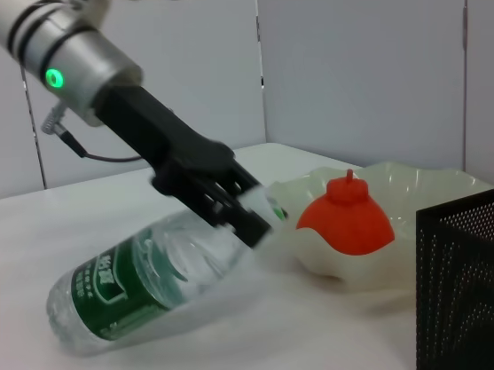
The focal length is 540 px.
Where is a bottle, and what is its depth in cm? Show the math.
Location: (163, 267)
Edges: (123, 241), (164, 312)
Span in the image = sqrt((164 - 123)^2 + (312 - 241)^2) = 82 px
Real span ≈ 5.5 cm
Distance = focal length * real span / span in the image = 540 * 5.5 / 82 = 36.2 cm
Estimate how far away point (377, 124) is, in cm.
75.6
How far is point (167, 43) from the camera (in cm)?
87.1
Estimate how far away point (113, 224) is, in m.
0.65
